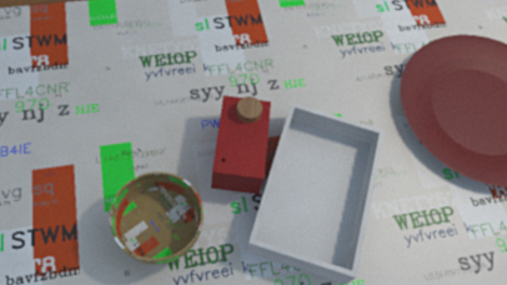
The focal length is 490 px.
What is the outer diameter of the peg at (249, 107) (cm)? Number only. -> 2.9
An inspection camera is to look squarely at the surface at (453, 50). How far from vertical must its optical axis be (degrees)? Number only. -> 16
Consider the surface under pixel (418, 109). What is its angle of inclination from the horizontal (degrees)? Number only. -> 17
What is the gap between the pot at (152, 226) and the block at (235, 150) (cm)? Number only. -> 2.5
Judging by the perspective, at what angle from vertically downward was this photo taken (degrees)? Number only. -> 28
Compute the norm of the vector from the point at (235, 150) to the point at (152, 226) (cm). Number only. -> 12.7
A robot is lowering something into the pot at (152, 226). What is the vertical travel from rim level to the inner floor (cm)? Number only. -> 3.6
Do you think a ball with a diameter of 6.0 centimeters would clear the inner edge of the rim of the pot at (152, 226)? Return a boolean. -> True
